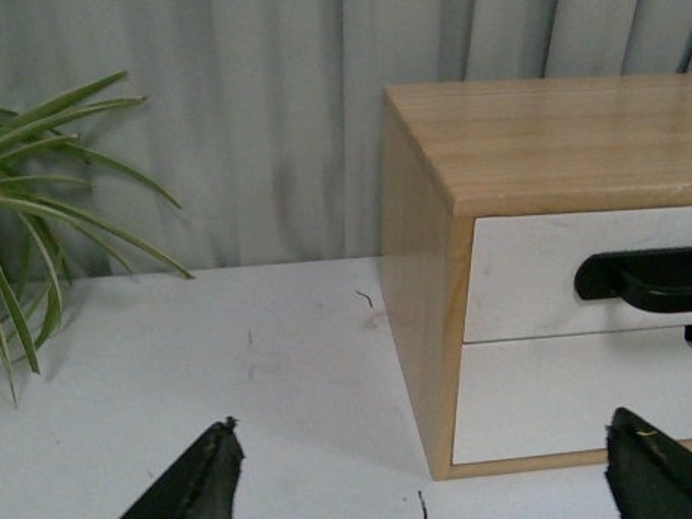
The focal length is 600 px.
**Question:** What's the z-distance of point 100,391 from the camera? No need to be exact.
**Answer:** 19 inches.

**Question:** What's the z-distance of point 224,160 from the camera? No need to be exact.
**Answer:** 24 inches.

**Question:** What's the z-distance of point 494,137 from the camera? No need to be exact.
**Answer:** 15 inches.

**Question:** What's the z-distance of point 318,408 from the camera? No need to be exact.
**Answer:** 19 inches.

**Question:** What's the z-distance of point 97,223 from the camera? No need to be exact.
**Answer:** 23 inches.

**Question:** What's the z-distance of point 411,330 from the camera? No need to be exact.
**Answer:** 17 inches.

